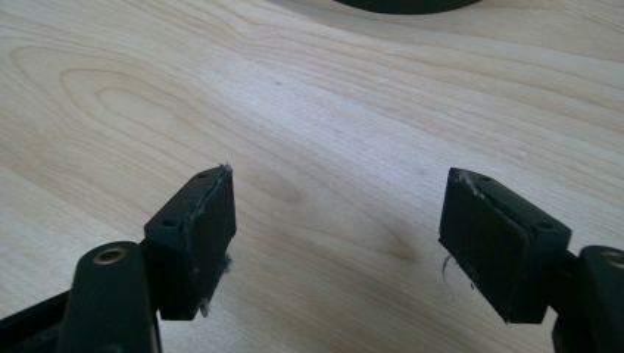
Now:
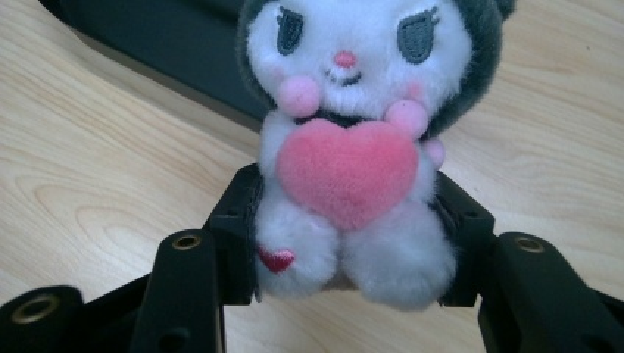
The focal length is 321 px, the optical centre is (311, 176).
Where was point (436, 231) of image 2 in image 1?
moved
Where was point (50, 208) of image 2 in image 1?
[29, 71]
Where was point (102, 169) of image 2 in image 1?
[97, 29]
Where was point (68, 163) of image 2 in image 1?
[55, 23]
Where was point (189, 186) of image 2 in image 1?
[207, 43]
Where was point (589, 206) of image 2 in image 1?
out of view
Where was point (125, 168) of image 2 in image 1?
[127, 26]
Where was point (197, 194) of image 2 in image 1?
[218, 52]
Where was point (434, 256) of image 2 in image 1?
moved
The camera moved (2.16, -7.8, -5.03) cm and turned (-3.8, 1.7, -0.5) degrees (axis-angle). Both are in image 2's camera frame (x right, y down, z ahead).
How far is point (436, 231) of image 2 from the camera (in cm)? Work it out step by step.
In image 1: it moved, so can't triangulate
Estimated depth ≈ 7.3 cm
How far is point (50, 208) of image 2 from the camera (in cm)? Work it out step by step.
In image 1: (29, 71)
Lens distortion: small
Corrected for the turn = (29, 71) rotated by (3.8, -1.7, 0.5) degrees = (5, 41)
Parallax in y = 41 − 208 = -167 px
Pixels from centre = 41 − 176 = -135 px
Depth = (focal length × move down − pixels from centre × move ahead) ÷ parallax = (321 × (-7.8) − (-135) × (-5.03)) ÷ (-167) = (-2503.8 − 679.05) ÷ (-167) = -3182.85 ÷ (-167) = 19.1 cm
